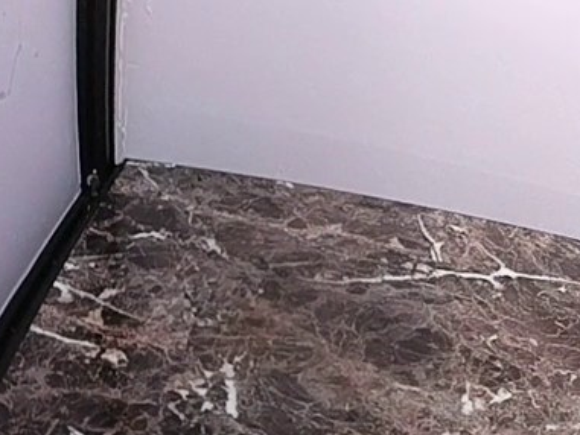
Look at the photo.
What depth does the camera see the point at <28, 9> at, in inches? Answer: 13.0 inches
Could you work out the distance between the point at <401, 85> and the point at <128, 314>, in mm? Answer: 317 millimetres
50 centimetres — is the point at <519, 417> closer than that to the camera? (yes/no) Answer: yes
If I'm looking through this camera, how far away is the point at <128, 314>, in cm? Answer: 32.0 centimetres
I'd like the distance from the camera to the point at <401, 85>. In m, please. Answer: 0.473 metres
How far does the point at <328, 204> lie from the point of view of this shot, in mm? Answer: 474 millimetres
